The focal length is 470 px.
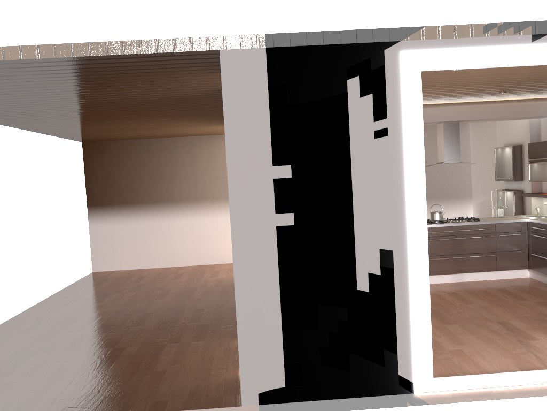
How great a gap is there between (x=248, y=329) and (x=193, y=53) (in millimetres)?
2127

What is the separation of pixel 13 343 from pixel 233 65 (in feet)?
14.0

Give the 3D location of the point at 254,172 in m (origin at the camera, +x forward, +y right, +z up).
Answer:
(3.55, -0.15, 0.25)

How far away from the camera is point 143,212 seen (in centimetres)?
988

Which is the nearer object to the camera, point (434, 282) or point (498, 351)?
point (498, 351)

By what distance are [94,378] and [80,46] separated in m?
2.90

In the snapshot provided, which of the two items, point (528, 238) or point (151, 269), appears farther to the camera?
point (151, 269)

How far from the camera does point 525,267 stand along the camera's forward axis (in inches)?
281

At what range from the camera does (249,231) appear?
11.7 ft

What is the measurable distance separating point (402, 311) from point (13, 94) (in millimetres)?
4164

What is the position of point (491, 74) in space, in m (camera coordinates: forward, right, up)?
(5.02, 2.31, 1.39)

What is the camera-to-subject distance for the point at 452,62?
11.8ft

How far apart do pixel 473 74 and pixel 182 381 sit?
13.8ft

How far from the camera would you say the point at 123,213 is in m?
9.87

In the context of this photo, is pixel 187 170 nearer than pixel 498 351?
No

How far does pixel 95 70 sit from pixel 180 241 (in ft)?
20.8

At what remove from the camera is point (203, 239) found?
996 cm

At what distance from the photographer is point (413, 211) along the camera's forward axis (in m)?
3.62

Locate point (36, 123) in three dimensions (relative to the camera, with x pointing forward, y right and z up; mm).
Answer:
(6688, -3352, 1158)

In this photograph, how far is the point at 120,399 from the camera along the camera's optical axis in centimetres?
389

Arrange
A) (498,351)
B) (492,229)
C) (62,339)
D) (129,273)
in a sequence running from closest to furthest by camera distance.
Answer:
(498,351) → (62,339) → (492,229) → (129,273)

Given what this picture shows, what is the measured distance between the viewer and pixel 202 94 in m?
5.23

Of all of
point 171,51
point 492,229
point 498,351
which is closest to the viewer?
point 171,51
